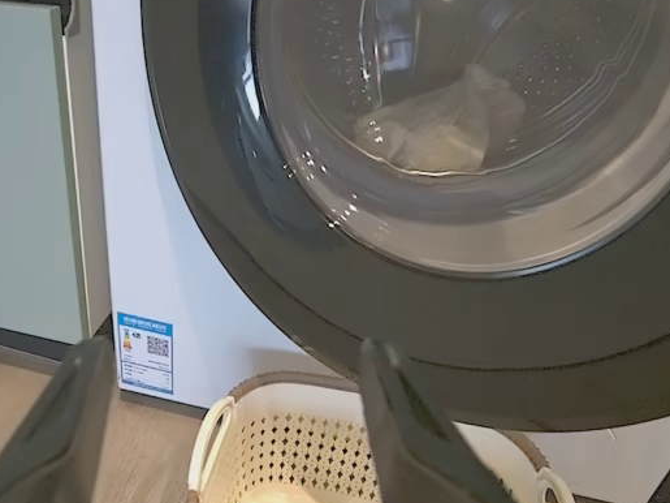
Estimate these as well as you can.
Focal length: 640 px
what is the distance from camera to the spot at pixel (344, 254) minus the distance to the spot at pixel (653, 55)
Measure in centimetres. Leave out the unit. 9.5
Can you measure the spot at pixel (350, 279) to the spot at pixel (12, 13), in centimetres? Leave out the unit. 38.2
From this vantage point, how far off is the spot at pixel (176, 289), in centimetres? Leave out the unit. 66.2
